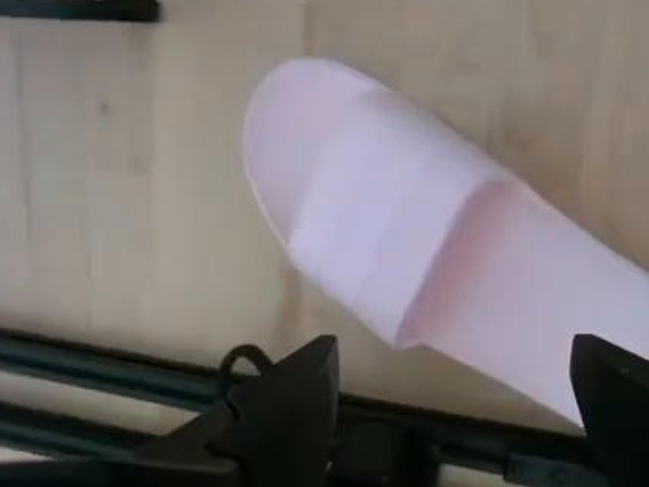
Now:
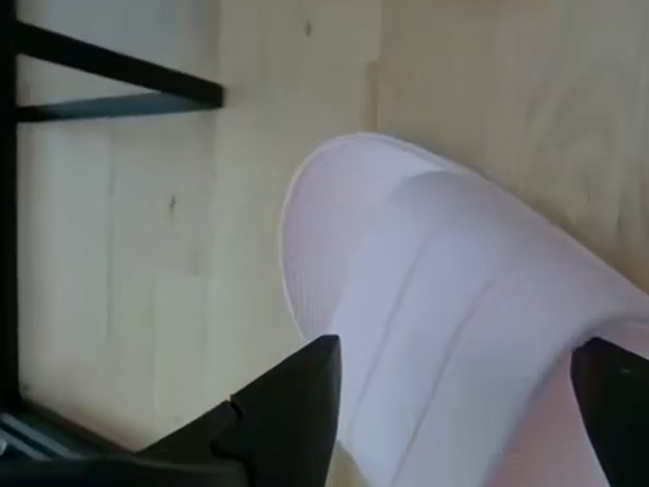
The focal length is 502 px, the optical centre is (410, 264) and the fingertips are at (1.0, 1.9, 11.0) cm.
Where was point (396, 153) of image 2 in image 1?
[343, 77]
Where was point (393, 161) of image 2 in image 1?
[342, 84]
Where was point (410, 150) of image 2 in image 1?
[352, 74]
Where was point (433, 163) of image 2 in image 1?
[369, 84]
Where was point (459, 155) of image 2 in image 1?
[383, 76]
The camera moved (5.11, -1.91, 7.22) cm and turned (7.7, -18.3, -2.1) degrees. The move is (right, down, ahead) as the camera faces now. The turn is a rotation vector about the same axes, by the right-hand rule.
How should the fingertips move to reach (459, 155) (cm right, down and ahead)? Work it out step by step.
Same point in image 1: (383, 76)
Lens distortion: small
Without the rotation = (383, 76) rotated by (-7.7, 18.3, 2.1) degrees = (550, 147)
Parallax in x = 550 - 459 = 91 px
Pixels from centre = 550 - 410 = 140 px
Depth = (focal length * move right - pixels from centre * move ahead) / parallax = (502 * 5.11 - 140 * 7.22) / 91 = (2565.22 - 1010.8) / 91 = 1554.42 / 91 = 17.1 cm
Right of the camera = (x - centre x) * depth / focal length = (459 - 410) * 17.1 / 502 = 1.7 cm
Down from the camera = (y - centre y) * depth / focal length = (155 - 264) * 17.1 / 502 = -3.7 cm
Offset = (right, down, depth) - fingertips = (1.7, -3.7, 17.1) - (1.0, 1.9, 11.0) = (0.7, -5.6, 6.1) cm
Is that point where the fingertips would close? no
